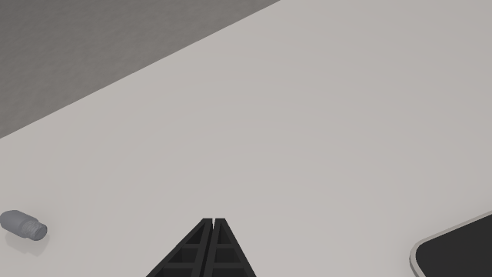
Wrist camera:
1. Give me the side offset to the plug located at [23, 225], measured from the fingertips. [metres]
0.14 m left.
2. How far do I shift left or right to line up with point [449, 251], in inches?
4 in right.
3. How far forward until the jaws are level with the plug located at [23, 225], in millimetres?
103 mm.
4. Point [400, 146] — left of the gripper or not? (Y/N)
N.
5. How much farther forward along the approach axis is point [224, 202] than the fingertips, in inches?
4 in.
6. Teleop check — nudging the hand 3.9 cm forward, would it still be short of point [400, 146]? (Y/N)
Y.
